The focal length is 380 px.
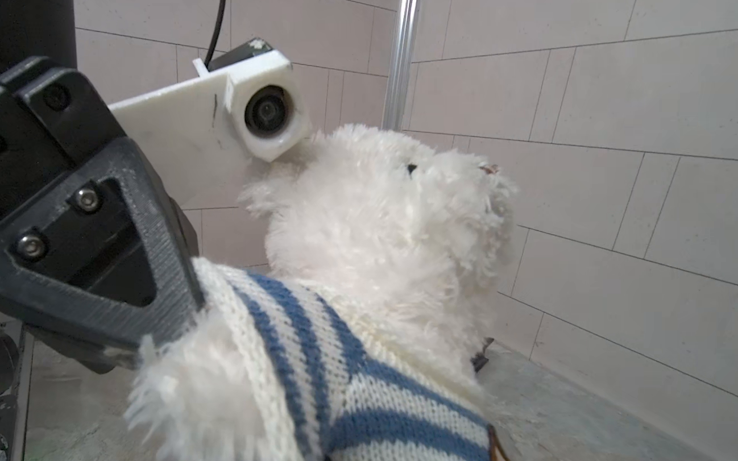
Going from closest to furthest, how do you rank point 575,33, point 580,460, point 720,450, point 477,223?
1. point 477,223
2. point 580,460
3. point 720,450
4. point 575,33

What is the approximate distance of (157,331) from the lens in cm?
8.7

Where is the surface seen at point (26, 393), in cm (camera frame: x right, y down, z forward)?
(-43.0, 19.1, 39.5)

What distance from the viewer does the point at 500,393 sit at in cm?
58.8

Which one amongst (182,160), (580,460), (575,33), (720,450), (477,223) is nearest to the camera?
(477,223)

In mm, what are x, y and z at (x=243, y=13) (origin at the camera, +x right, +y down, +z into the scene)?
(-231, -358, 677)

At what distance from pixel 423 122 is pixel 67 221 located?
0.824 meters

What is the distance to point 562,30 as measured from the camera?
0.678 meters

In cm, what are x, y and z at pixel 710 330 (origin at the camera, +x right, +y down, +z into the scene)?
(41.8, 12.2, 56.7)

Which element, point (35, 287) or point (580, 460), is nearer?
point (35, 287)

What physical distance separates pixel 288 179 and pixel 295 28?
682mm

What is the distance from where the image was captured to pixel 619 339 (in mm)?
636

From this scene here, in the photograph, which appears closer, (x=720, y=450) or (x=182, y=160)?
(x=182, y=160)

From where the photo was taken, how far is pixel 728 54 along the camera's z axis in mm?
553

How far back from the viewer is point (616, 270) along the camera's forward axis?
63.8 centimetres

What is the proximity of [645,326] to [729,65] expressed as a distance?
0.313 metres

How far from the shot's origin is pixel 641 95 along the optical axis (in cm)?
61.2

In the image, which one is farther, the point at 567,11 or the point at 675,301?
the point at 567,11

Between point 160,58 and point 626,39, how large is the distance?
27.12 inches

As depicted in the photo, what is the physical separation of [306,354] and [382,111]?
875 mm

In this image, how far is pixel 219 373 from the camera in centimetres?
7.2

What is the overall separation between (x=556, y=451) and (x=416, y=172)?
0.483m

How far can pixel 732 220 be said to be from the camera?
21.74 inches
